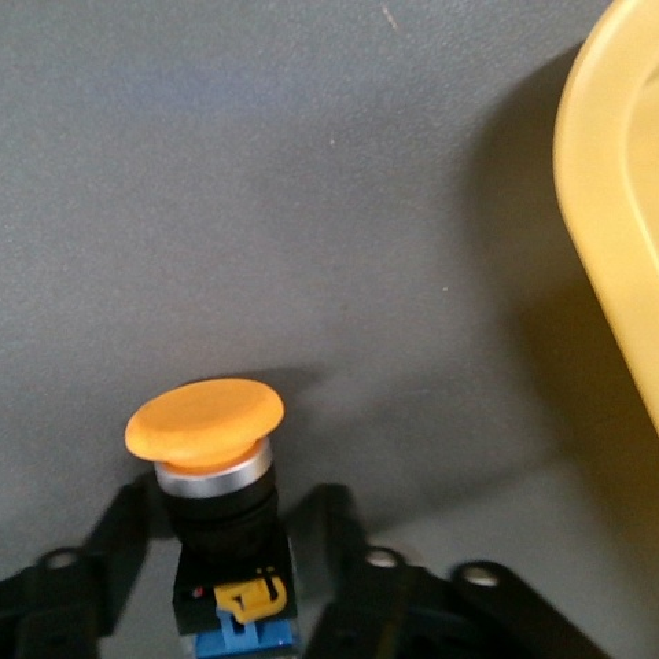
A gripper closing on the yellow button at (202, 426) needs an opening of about 3.7cm.
